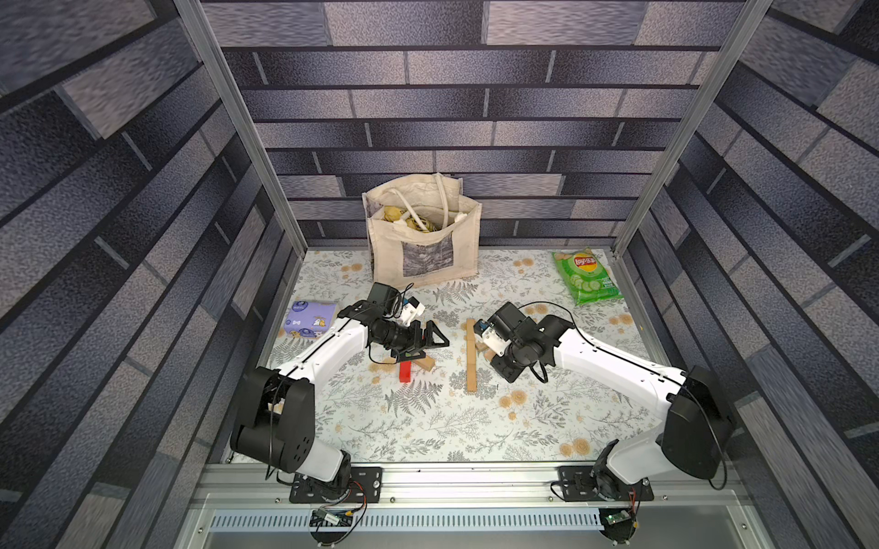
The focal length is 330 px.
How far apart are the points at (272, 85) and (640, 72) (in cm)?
92.3
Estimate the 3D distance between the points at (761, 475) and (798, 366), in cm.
26.5
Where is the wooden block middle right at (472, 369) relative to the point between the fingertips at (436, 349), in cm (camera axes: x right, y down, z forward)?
9.8, 7.7, 10.3
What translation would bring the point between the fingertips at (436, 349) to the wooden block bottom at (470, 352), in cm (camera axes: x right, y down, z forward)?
9.7, 3.5, 13.2
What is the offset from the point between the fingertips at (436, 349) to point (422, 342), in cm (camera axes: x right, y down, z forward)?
-2.9, -3.5, -8.8
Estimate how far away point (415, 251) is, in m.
0.94
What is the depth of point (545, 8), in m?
0.73
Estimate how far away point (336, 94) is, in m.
0.85
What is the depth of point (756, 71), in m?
0.72
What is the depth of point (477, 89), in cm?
86.1
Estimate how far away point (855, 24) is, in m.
0.54
